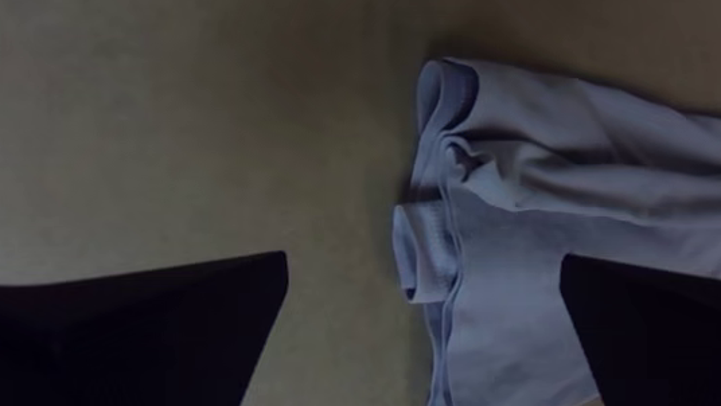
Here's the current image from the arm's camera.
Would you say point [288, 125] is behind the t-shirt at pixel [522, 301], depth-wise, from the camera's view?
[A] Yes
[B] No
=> B
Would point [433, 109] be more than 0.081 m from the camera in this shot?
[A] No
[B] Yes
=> B
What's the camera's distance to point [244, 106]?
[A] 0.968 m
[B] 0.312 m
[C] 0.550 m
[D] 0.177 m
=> D
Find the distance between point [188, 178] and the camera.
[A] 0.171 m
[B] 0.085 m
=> A
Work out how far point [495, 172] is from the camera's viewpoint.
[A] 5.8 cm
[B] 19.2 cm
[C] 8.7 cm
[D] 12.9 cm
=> B
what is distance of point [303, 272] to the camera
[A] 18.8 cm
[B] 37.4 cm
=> A
